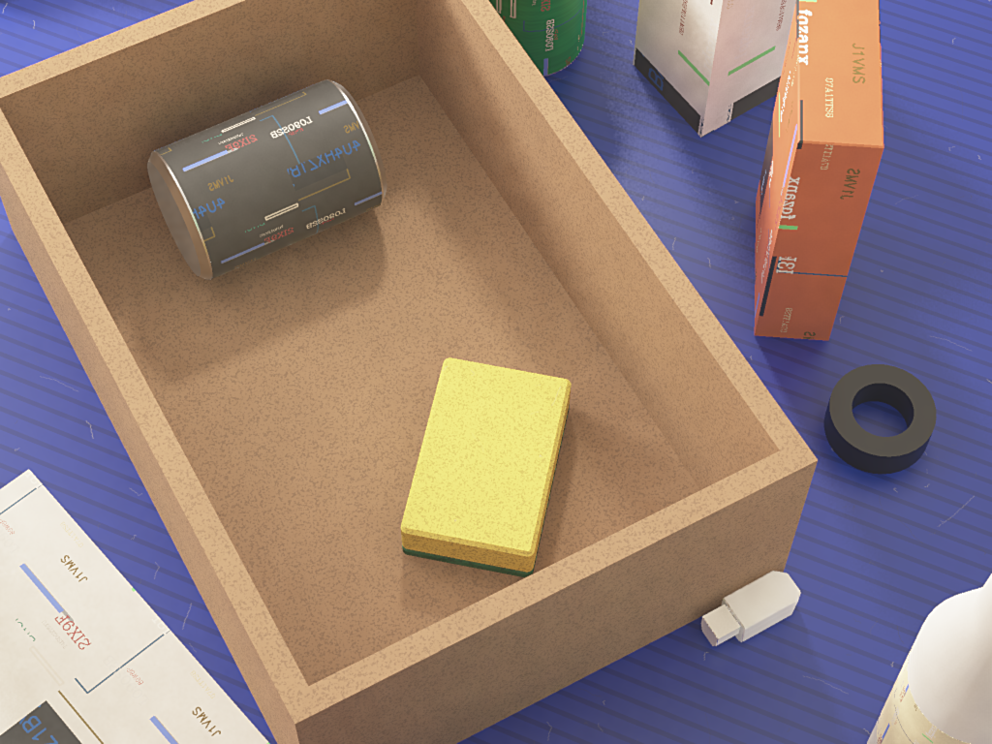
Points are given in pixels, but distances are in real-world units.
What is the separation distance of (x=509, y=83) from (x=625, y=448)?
0.645ft

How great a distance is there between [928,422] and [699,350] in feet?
0.515

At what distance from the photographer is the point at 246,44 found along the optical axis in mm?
1054

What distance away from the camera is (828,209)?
962 mm

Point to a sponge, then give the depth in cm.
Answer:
[486,468], 98.8 cm

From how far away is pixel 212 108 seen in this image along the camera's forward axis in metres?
1.081

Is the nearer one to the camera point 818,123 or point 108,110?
point 818,123

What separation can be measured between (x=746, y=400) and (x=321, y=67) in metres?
0.340

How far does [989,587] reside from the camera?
766 mm

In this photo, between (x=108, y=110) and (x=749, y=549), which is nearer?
(x=749, y=549)

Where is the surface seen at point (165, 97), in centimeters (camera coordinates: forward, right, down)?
(105.5, -17.6, -14.6)

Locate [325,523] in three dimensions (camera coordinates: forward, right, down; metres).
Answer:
(1.002, -0.086, 0.077)

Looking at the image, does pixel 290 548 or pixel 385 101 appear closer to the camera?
pixel 290 548

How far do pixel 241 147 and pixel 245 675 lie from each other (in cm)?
27.5

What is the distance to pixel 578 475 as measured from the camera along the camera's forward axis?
1017mm

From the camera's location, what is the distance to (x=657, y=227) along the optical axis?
1101mm

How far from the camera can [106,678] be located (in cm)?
96.1

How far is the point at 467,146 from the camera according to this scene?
1125mm
